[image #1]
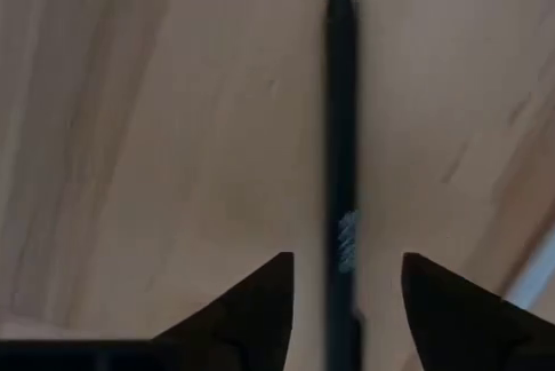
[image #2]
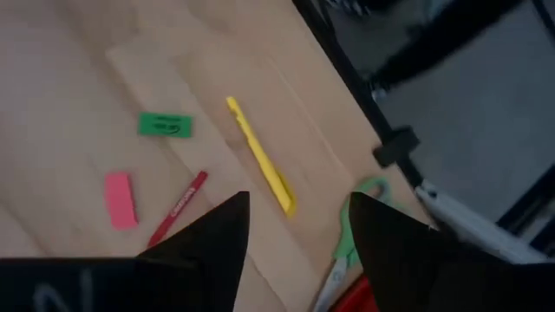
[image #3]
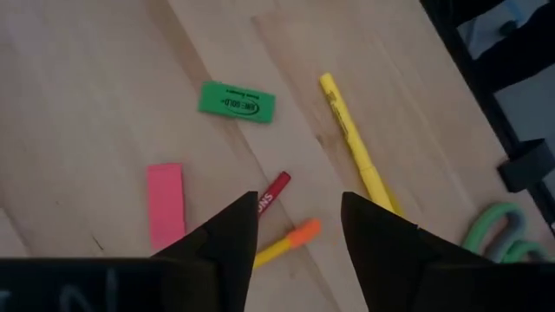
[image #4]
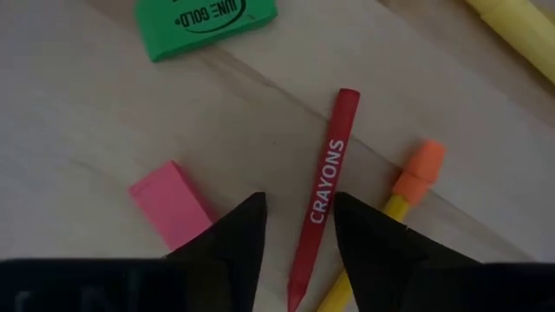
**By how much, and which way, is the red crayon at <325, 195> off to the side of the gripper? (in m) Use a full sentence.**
I need to move sideways to line up with the red crayon at <325, 195>, and the move is 0.007 meters right.

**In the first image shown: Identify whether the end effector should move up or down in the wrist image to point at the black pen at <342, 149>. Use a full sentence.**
To point straight at the black pen at <342, 149>, the robot's hand shifts in its camera picture up.

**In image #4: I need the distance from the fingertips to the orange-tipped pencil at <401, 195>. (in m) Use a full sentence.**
Distance from the claw tips to the orange-tipped pencil at <401, 195> is estimated at 0.036 meters.

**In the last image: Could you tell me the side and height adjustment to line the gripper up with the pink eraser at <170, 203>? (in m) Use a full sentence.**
To point right at the pink eraser at <170, 203>, I need to shift 0.050 meters left and 0.005 meters up.

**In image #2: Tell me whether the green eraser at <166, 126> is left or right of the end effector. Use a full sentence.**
The green eraser at <166, 126> is positioned to the gripper's left.

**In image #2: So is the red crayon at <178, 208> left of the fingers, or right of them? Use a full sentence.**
To bring the tool in line with the red crayon at <178, 208>, nudge it left.

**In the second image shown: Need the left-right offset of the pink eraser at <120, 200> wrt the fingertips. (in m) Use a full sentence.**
The side-to-side move that centers the gripper on the pink eraser at <120, 200> is 0.154 meters left.

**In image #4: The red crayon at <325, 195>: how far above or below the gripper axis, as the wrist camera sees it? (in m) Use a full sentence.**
In the end effector frame, the vertical misalignment between the approach axis and the red crayon at <325, 195> is 0.007 meters up.

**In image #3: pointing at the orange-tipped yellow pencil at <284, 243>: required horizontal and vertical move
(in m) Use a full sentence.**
The in-plane displacement between the gripper axis and the orange-tipped yellow pencil at <284, 243> amounts to 0.007 meters left and 0.057 meters down.

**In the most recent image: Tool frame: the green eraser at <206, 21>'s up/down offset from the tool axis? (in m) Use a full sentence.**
In the wrist camera image, the vertical offset of the green eraser at <206, 21> from the gripper's pointing line is 0.067 meters up.

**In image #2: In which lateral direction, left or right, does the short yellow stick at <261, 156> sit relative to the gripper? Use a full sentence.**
To line up with the short yellow stick at <261, 156>, the gripper must shift left.

